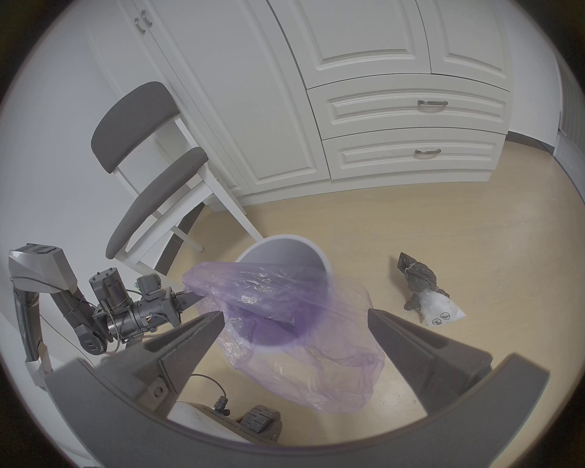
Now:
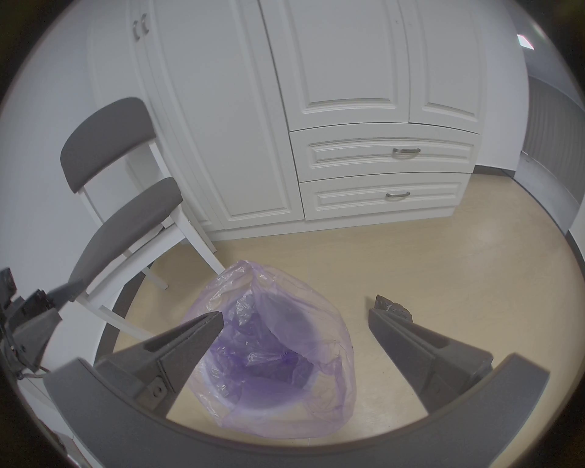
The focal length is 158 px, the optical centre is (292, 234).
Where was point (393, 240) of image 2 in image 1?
[423, 201]
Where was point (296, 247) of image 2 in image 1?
[322, 207]
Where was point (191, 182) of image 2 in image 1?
[218, 150]
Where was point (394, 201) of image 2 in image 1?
[424, 159]
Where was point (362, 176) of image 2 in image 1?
[387, 131]
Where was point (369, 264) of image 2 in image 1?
[396, 224]
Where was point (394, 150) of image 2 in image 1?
[419, 102]
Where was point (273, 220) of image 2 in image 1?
[299, 181]
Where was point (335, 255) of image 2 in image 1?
[361, 214]
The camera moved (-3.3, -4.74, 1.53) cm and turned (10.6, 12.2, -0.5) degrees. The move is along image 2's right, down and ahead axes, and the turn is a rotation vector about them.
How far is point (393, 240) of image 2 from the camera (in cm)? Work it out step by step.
Match in image 1: (423, 201)
Lens distortion: too large to triangulate
Depth by eye: about 61.0 cm
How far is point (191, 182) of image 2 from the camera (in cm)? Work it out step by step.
Match in image 1: (218, 150)
Lens distortion: too large to triangulate
Depth by eye: about 57.1 cm
